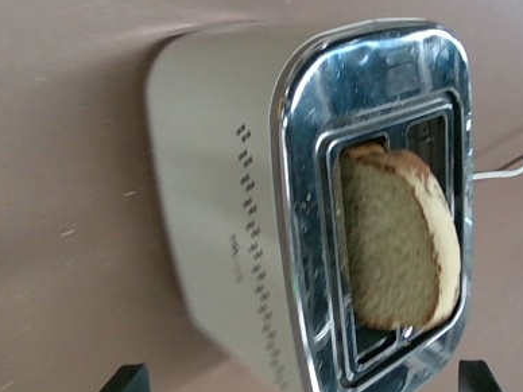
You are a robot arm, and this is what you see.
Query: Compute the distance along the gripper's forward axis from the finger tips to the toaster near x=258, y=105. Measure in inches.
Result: 3.8 inches
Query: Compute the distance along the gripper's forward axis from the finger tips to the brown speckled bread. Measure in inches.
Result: 4.5 inches
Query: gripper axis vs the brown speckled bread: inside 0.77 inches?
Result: no
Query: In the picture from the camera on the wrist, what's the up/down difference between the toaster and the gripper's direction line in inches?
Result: 3.4 inches up
